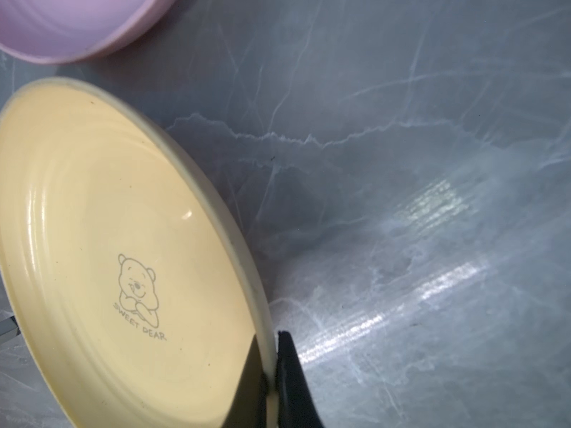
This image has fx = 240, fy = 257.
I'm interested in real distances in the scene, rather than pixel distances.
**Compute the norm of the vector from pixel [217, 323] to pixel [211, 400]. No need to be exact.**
About 5 cm

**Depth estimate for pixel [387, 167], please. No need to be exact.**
About 11 cm

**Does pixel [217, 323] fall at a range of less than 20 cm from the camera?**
Yes

